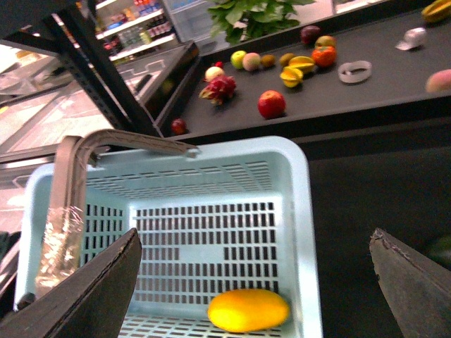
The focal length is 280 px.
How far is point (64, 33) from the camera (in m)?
0.718
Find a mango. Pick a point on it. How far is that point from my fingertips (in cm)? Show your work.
Where the fingertips would meet: at (247, 235), depth ~ 10.0 cm
Mango: at (247, 310), depth ~ 39.2 cm
Forward = object depth - fingertip depth = 39.2 - 10.0 = 29.2 cm
Right of the fingertips ~ 2.3 cm
Down from the fingertips ~ 17.2 cm
Straight-line distance = sqrt(forward**2 + right**2 + down**2) = sqrt(29.2**2 + 2.3**2 + 17.2**2) = 34.0 cm
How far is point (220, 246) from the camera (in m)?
0.501
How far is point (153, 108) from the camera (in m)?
1.222
